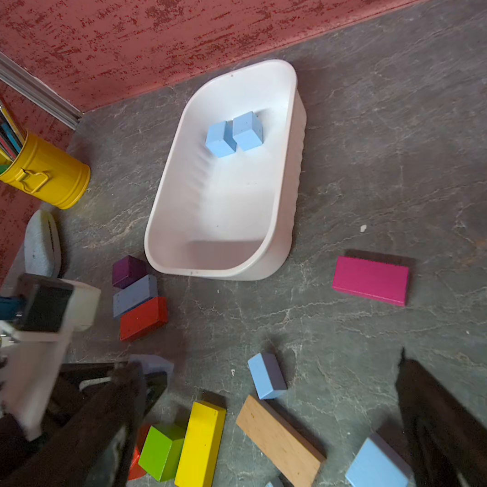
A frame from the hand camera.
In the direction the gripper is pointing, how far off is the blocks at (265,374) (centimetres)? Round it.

The blocks at (265,374): 11 cm.

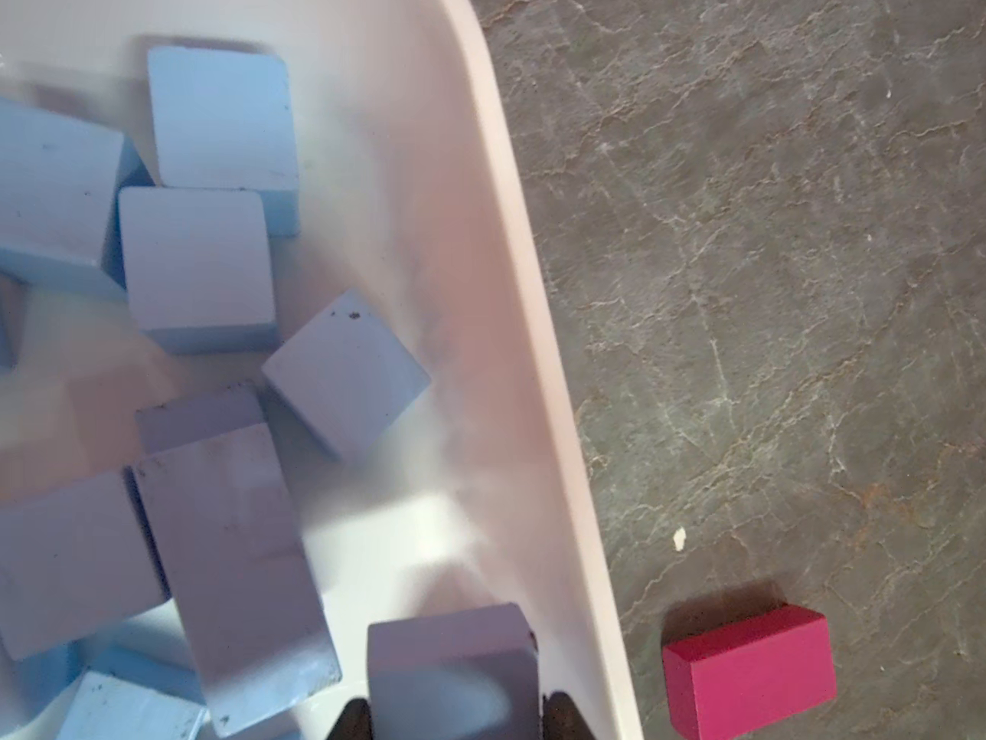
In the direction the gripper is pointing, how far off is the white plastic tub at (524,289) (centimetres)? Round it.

The white plastic tub at (524,289): 4 cm.

